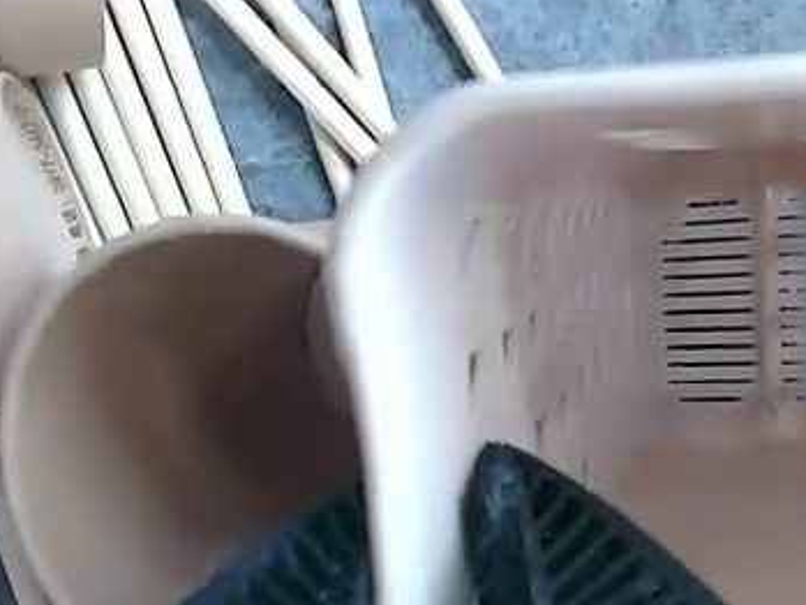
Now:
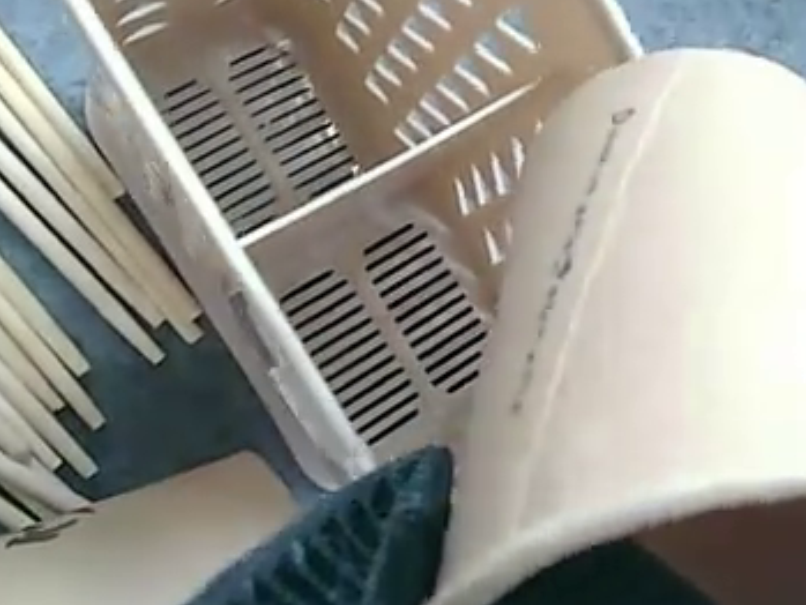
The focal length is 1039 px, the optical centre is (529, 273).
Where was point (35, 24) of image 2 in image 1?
[416, 75]
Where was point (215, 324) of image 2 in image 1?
hidden
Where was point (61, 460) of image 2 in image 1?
hidden
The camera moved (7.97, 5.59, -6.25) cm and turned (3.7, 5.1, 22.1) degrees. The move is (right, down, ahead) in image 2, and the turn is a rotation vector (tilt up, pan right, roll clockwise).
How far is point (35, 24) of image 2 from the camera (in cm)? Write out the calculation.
Match in image 1: (416, 75)
Lens distortion: small
With the camera's turn undone = (416, 75) rotated by (-3.7, -5.1, -22.1) degrees = (271, 214)
Disparity in x = 271 − 35 = 236 px
Pixels from centre = 271 − 529 = -258 px
Depth = (focal length × move right − pixels from centre × move ahead) / disparity = (1039 × 7.97 − (-258) × (-6.25)) / 236 = (8280.83 − 1612.5) / 236 = 6668.33 / 236 = 28.3 cm
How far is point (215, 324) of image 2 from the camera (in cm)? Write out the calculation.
Match in image 1: hidden, so can't triangulate
Depth by eye ≈ 29.2 cm
